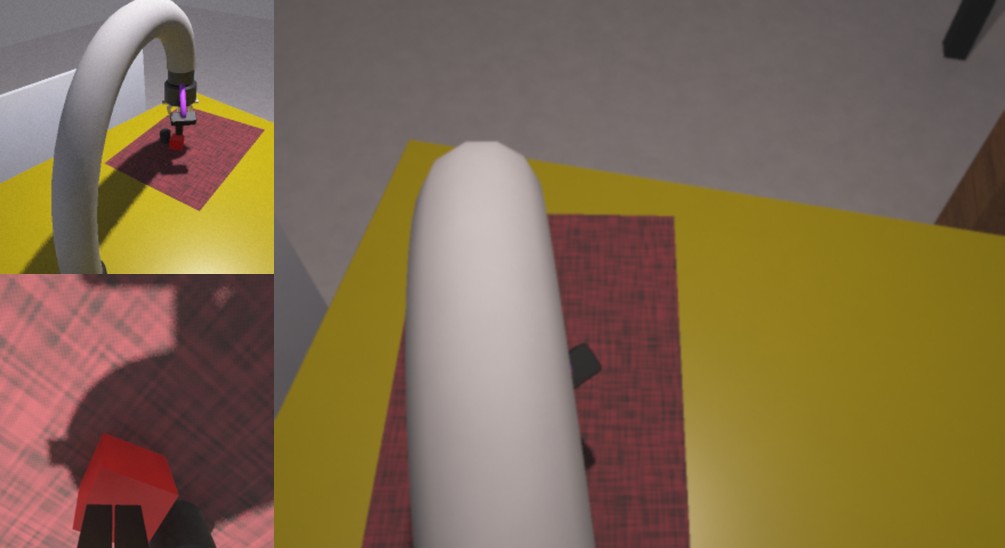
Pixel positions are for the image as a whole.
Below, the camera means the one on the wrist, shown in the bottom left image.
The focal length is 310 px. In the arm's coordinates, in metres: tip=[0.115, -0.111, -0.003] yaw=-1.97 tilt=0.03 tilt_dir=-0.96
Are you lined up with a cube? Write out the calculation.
Cube: at (127, 482)
Going straight down, the gripper lands at: (113, 492)
Gap right in the picture ≈ 0.005 m
Gap up in the picture ≈ 0.005 m
Picture right, in the arm's axes = (cos(yaw), sin(yaw)) = (cos(-1.97), sin(-1.97)) = (-0.389, -0.921)
Picture up, in the arm's axes = (-sin(yaw), cos(yaw)) = (0.921, -0.389)
Move = gap right · picture right + gap up · picture up = 0.005 · (-0.389, -0.921) + 0.005 · (0.921, -0.389) = (0.003, -0.007) m
Goal = tip + move = (0.115, -0.111) + (0.003, -0.007) = (0.118, -0.118) m
Length of the move = √(0.003² + (-0.007)²) = 0.008 m
Lined up (within 0.02 m)? 0.008 < 0.02, so yes
